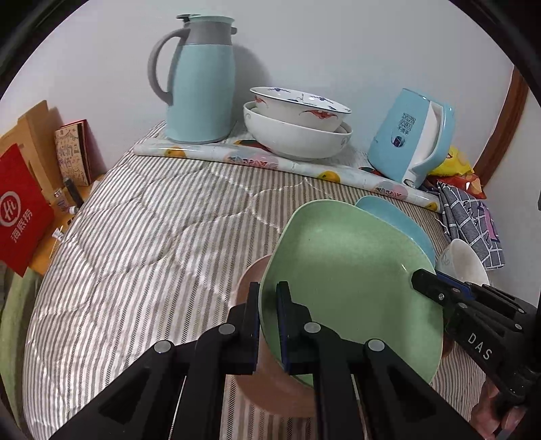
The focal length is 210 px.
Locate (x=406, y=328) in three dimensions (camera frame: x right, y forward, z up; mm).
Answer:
(111, 126, -74)

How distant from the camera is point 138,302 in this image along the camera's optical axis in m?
0.16

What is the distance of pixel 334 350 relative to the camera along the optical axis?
6.4cm

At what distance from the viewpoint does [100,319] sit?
0.14m

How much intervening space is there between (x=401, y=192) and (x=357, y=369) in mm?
352

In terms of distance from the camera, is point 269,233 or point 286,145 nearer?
point 269,233

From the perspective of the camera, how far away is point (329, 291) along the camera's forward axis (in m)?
0.15

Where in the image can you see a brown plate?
(243, 291)

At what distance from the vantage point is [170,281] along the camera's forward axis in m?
0.18

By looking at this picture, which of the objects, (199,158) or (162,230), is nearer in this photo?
(162,230)

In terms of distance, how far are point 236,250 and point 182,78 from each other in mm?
280

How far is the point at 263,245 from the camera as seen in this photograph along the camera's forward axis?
0.22 metres

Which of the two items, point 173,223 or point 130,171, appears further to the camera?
point 130,171

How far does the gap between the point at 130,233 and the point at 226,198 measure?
0.13 meters

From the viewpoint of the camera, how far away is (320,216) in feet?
0.56

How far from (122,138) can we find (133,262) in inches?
18.43

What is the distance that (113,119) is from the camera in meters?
0.38

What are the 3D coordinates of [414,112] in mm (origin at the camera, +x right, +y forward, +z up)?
(274, 263, 229)
